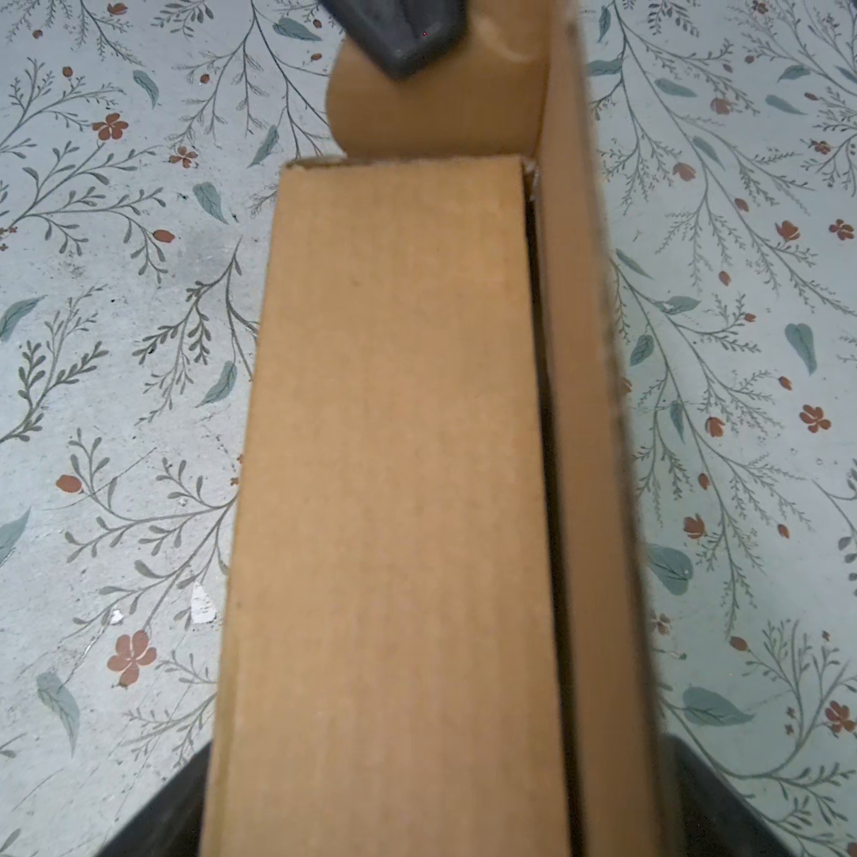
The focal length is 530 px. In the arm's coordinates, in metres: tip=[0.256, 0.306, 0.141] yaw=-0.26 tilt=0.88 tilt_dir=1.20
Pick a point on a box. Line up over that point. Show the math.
Box: at (440, 801)
Where the gripper would land: (440, 765)
Gap right in the picture ~ -0.004 m
Gap up in the picture ~ -0.001 m
Picture right, in the arm's axes = (cos(yaw), sin(yaw)) = (cos(-0.26), sin(-0.26)) = (0.966, -0.257)
Picture up, in the arm's axes = (-sin(yaw), cos(yaw)) = (0.257, 0.966)
Move = gap right * picture right + gap up * picture up = -0.004 * (0.966, -0.257) + (-0.001) * (0.257, 0.966) = (-0.004, 0.000) m
Goal = tip + move = (0.256, 0.306) + (-0.004, 0.000) = (0.252, 0.306) m
Length of the move = sqrt((-0.004)**2 + 0.000**2) = 0.004 m
Lined up before moving (within 0.02 m)? 0.004 < 0.02, so yes
